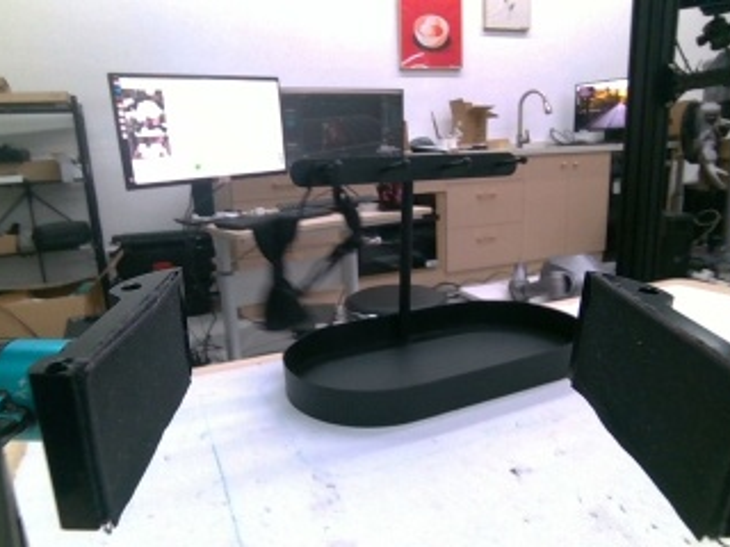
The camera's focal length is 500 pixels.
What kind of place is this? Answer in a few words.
An indoor lab or workshop
Which is the closer of the two, the spot near (434,363) or point (211,60)? Tell me briefly.
The spot near (434,363), it seems.
Tell me how far into the scene point (630,126) sits, measured from the camera. Round it. Tell me briefly.
1.4 m or so.
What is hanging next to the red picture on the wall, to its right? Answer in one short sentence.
Another, paler framed picture hangs to the right of the red one.
Please report how much more distance separates the camera from point (277,121) than from point (578,484). Round it. Tell me briefly.
1.6 m.
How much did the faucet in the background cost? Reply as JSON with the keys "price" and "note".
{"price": null, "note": "The photo can't show what the faucet cost."}
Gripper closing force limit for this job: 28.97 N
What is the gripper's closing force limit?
28.97 N
